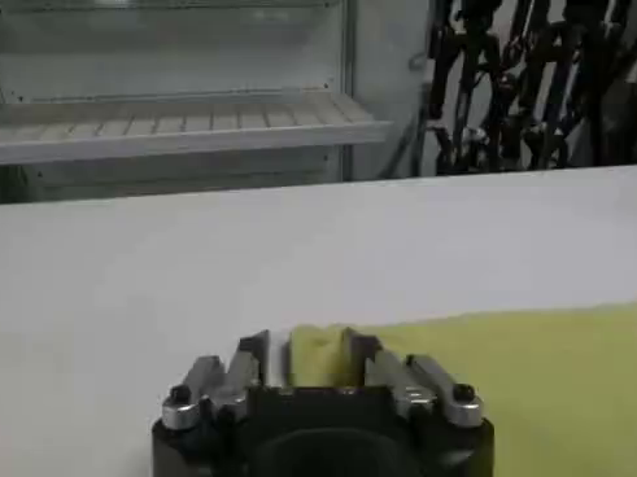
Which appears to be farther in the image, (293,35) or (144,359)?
(293,35)

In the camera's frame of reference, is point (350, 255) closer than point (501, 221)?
Yes

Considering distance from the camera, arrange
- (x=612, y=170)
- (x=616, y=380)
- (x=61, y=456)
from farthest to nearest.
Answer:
(x=612, y=170)
(x=616, y=380)
(x=61, y=456)

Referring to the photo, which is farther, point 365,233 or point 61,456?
point 365,233

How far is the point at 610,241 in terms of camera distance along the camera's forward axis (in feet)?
1.136

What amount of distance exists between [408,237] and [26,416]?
270 mm

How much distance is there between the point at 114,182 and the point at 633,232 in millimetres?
1136

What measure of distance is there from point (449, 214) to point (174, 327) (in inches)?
9.82

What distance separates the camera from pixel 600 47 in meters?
1.117

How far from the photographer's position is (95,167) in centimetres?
111.1

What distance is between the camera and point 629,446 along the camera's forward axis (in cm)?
18.8

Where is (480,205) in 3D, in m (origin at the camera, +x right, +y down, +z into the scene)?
(0.144, -0.030, 0.397)

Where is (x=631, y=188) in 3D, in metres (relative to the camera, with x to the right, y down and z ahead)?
(0.304, -0.049, 0.442)

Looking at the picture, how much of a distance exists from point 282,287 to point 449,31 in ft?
3.286

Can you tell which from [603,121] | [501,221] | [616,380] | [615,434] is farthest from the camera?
[603,121]

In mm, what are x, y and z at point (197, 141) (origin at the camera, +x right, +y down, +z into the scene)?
(-230, -184, 800)

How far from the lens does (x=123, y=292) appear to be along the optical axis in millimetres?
267

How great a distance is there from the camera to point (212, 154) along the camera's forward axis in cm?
117.0

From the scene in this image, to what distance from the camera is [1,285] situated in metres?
0.267

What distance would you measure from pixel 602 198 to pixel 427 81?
41.1 cm

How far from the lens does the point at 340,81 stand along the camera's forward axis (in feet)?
3.826

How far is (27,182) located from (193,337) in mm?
1127

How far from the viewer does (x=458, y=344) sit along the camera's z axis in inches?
9.36
